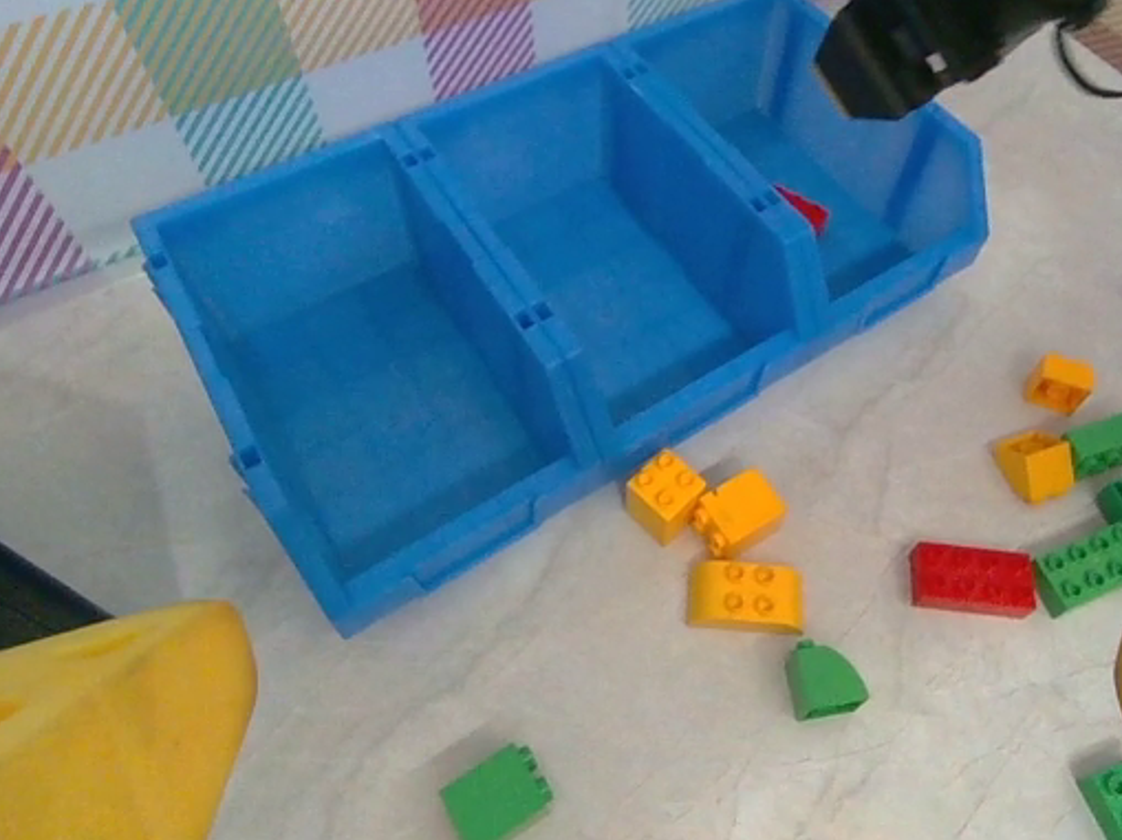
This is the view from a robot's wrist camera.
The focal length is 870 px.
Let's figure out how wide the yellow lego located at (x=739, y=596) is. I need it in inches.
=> About 1.3 inches
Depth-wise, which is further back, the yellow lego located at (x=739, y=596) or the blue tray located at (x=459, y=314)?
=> The blue tray
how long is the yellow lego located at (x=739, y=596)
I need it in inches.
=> About 2.3 inches
